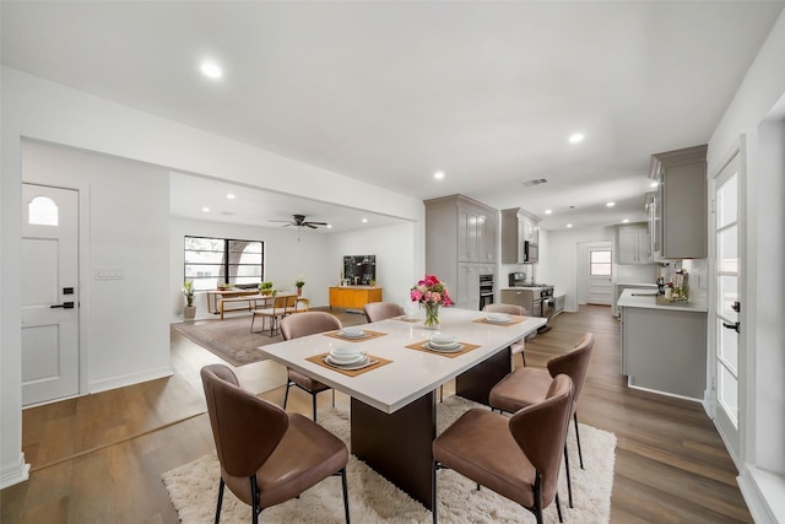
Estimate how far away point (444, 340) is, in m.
1.782
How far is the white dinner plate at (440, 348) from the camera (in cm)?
174.2
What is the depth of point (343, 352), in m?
1.540
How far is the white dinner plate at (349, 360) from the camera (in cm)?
151.3
